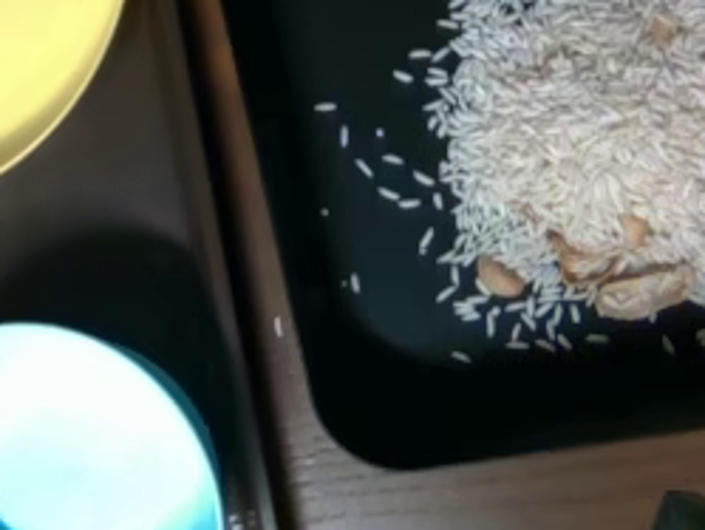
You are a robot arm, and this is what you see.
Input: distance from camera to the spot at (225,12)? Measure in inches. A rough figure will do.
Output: 12 in from the camera.
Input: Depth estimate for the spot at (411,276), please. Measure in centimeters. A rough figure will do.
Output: Approximately 30 cm.
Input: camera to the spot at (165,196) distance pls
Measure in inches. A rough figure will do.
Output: That's 12 in.
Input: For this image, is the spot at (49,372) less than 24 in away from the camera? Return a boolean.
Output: true
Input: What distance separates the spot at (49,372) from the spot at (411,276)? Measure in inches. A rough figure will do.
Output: Estimated: 5 in.
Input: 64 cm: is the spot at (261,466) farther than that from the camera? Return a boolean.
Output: false
